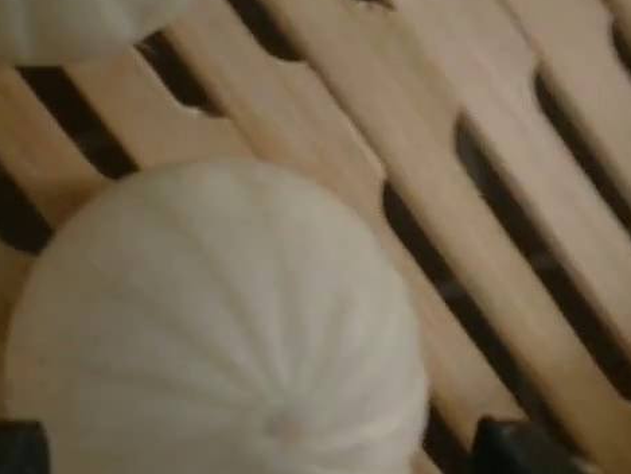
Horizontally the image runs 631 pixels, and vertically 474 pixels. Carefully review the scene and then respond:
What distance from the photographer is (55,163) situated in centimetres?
16.0

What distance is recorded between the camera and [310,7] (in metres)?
0.168

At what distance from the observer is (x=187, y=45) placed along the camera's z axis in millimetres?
164

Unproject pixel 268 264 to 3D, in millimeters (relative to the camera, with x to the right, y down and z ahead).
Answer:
(-5, 3, 132)

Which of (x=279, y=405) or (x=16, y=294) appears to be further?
(x=16, y=294)

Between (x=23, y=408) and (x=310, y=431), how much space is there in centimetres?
3.3

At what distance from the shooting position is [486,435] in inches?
4.63

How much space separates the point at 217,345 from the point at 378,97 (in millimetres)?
57

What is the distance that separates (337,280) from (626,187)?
0.067 metres

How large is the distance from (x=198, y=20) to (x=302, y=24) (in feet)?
0.048

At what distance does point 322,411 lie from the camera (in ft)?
0.424

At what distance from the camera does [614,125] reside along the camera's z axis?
18.2 centimetres

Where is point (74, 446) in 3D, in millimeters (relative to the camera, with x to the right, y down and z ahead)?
(-26, 23, 130)

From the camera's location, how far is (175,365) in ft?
0.419

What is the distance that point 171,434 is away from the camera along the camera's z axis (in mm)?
128

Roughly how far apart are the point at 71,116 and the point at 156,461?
0.178ft

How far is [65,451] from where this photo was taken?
5.16 inches

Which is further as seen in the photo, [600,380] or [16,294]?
[600,380]

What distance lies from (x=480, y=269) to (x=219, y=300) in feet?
0.194

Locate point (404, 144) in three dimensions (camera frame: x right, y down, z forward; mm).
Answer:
(13, -13, 173)

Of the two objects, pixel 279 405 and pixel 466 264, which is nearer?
pixel 279 405

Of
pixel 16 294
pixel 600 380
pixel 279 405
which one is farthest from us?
pixel 600 380

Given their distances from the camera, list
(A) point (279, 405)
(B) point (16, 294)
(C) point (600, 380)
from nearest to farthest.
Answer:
(A) point (279, 405) < (B) point (16, 294) < (C) point (600, 380)
